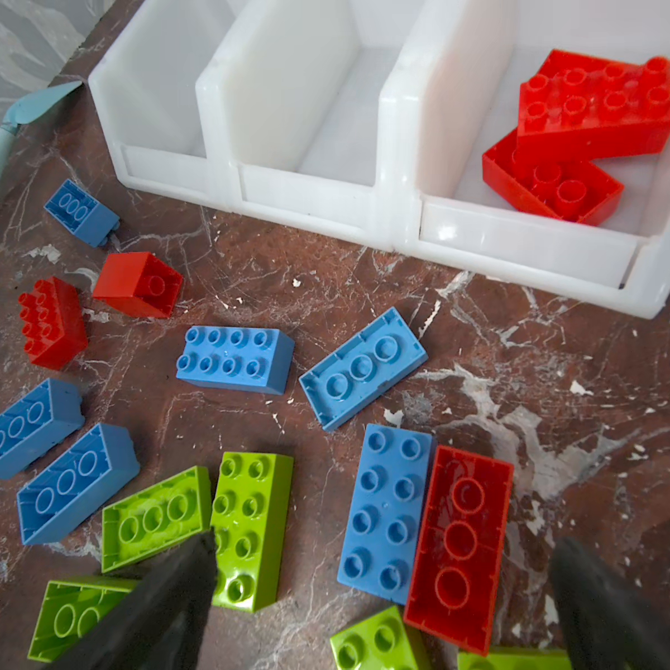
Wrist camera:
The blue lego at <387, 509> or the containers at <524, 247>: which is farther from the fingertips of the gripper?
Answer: The containers.
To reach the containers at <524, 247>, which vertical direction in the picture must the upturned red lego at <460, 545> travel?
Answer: Up.
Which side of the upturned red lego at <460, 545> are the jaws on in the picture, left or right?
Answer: Left.
